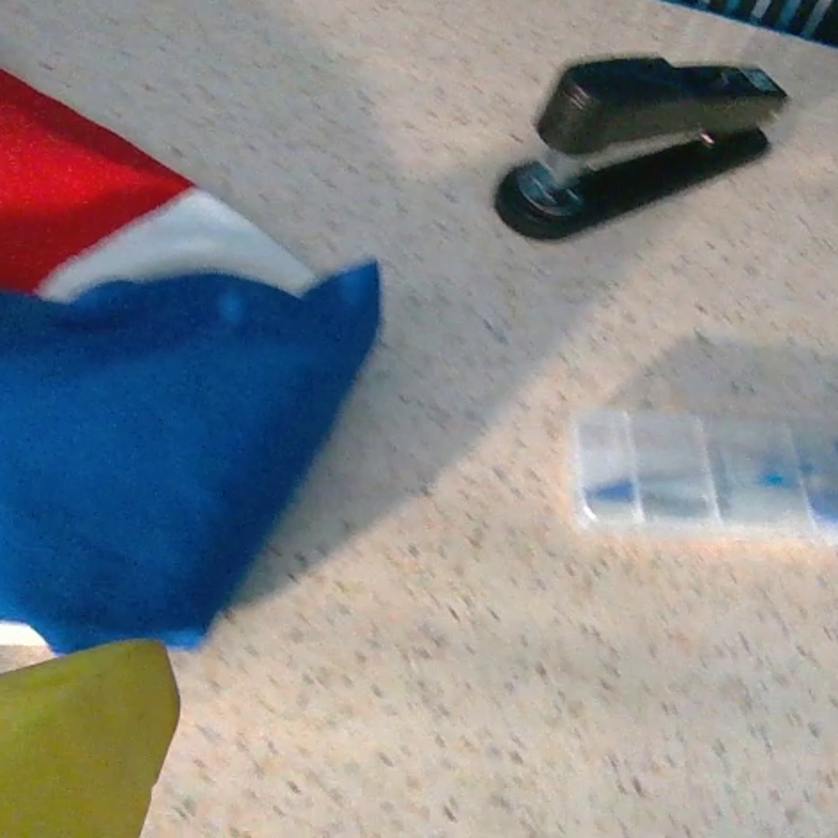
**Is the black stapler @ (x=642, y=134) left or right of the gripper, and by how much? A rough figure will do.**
right: 2 inches

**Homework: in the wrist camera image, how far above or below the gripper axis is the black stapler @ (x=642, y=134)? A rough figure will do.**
up: 2 inches

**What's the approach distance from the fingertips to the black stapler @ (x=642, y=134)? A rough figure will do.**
9 inches

